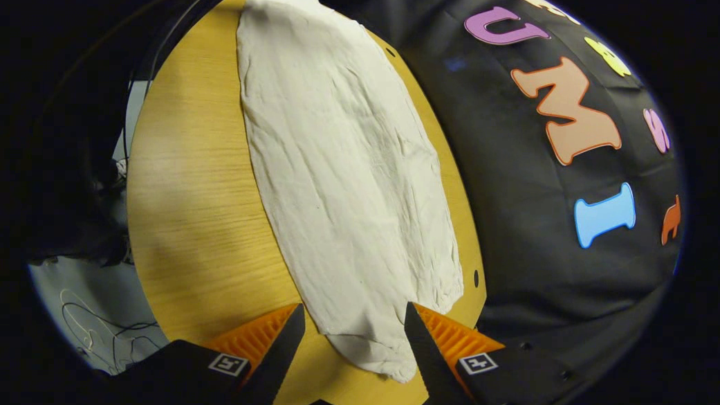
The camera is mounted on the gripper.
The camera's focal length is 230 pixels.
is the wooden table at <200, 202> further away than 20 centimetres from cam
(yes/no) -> No.
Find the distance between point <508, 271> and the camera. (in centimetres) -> Approximately 59.6 centimetres.
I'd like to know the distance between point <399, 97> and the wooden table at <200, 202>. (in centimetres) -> Approximately 46.9 centimetres.
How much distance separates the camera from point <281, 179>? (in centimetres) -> Approximately 16.5 centimetres.
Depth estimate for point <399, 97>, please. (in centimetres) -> Approximately 44.7 centimetres.
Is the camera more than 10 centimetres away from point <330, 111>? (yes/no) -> Yes.
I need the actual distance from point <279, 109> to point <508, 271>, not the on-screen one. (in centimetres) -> Approximately 79.7 centimetres.
